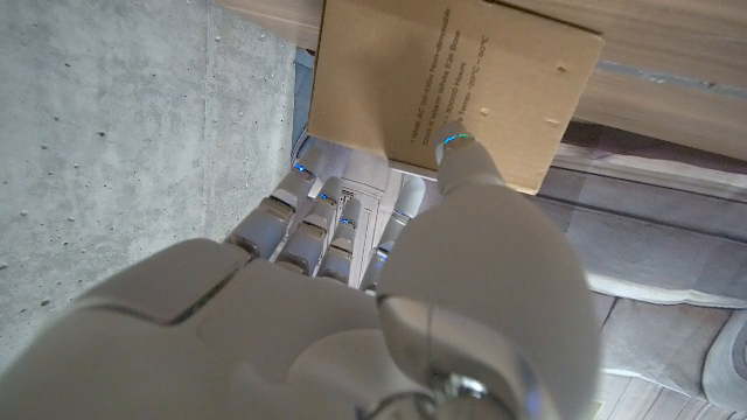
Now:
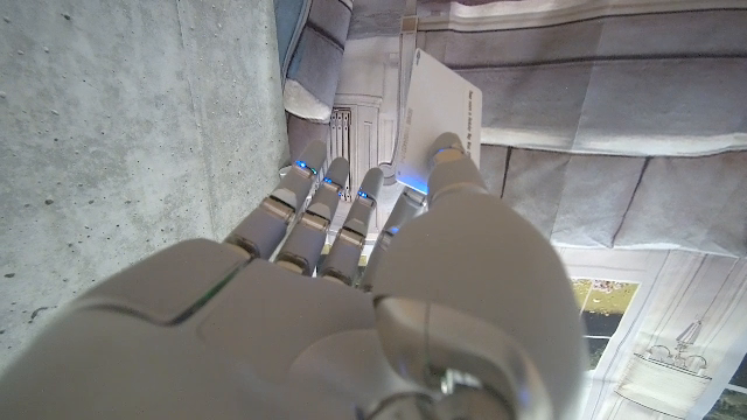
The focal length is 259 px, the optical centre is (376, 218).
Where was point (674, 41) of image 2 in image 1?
[643, 206]
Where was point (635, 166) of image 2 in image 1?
[605, 302]
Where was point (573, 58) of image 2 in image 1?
[558, 198]
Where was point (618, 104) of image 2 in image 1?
[593, 247]
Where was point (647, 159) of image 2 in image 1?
[615, 298]
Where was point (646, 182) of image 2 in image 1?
[613, 317]
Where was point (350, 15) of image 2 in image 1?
hidden
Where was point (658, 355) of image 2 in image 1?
out of view
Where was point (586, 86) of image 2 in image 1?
[568, 225]
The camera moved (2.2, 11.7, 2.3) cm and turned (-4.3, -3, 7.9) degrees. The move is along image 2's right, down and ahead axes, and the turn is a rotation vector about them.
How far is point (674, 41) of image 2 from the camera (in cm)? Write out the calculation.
In image 1: (643, 206)
Lens distortion: small, but non-square pixels can throw off triangulation
Depth by eye ≈ 35.2 cm
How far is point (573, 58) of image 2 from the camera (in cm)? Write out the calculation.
In image 1: (558, 198)
Lens distortion: small, but non-square pixels can throw off triangulation
Depth by eye ≈ 39.3 cm
